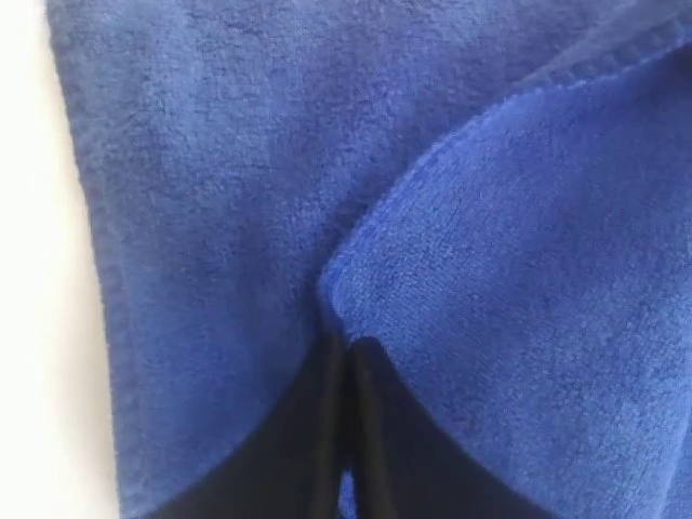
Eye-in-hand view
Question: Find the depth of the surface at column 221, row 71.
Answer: 13.4 cm

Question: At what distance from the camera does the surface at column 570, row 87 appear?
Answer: 13.3 cm

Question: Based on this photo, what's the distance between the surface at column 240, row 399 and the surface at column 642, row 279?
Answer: 10.1 cm

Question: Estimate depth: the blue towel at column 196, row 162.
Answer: 13.0 cm

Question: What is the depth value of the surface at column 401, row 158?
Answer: 13.3 cm

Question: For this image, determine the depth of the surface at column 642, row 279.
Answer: 13.0 cm

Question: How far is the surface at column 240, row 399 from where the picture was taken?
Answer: 12.9 cm

